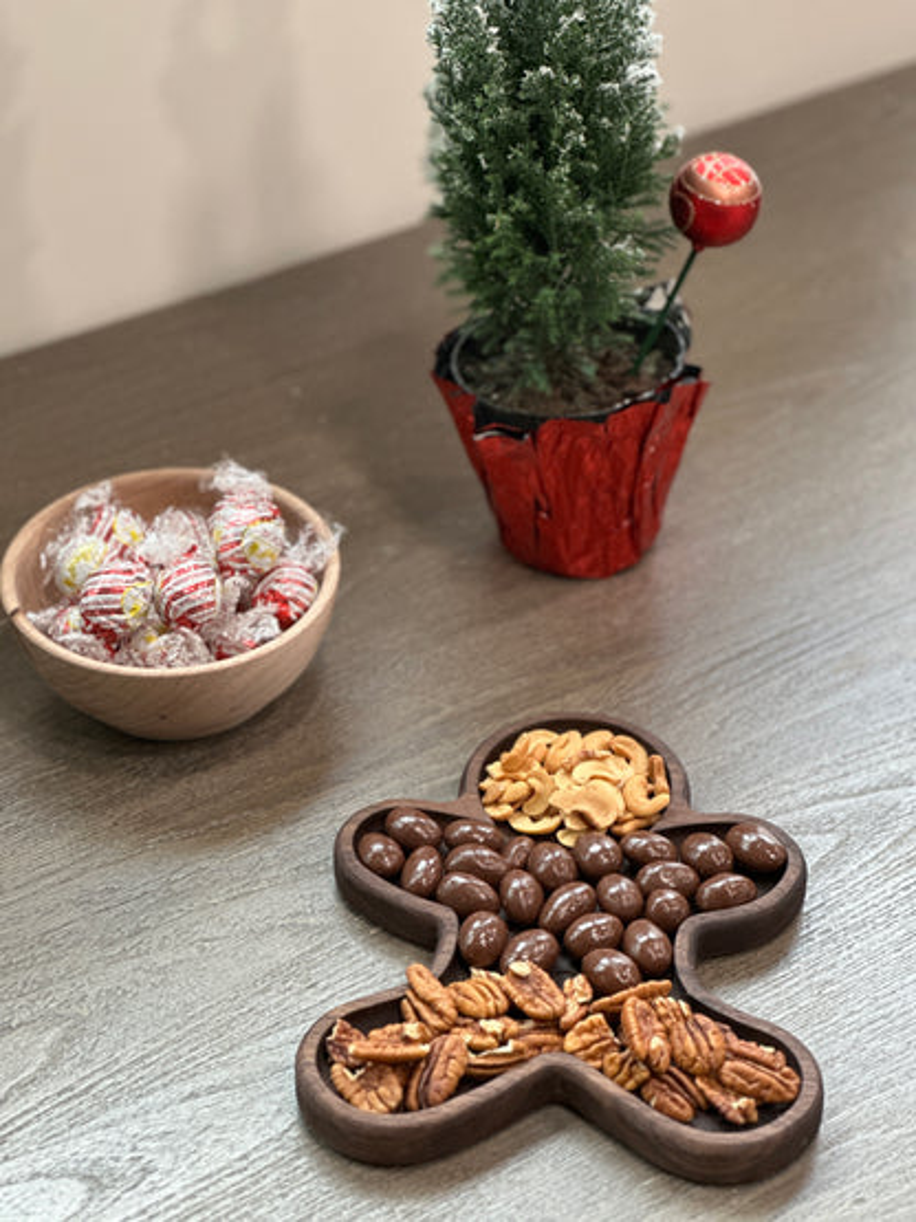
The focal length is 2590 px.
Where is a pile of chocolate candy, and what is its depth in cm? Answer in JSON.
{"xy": [573, 890], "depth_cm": 118.6}
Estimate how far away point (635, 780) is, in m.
1.241
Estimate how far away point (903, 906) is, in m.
1.196
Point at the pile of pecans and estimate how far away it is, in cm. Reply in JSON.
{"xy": [555, 1022], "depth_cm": 113.1}
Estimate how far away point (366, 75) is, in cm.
170.8
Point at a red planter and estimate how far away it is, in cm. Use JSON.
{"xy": [578, 472], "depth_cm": 136.8}
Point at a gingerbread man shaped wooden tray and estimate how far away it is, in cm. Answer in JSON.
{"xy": [564, 965], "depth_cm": 117.0}
